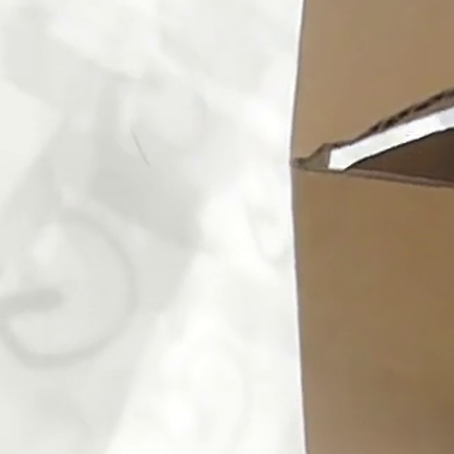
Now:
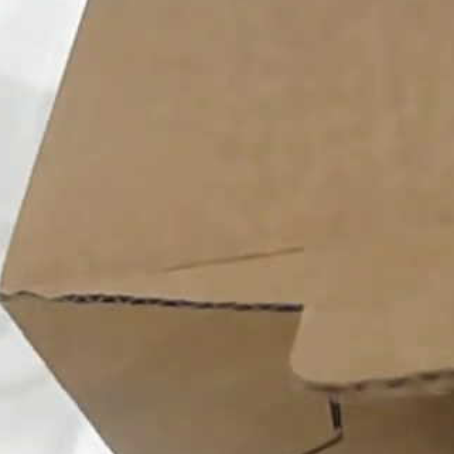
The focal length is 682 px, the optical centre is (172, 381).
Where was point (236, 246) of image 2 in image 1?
moved
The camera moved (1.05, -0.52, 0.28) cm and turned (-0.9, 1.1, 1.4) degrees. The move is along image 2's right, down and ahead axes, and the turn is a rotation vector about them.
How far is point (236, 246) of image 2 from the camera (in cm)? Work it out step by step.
Match in image 1: it moved, so can't triangulate
Depth by eye ≈ 7.6 cm
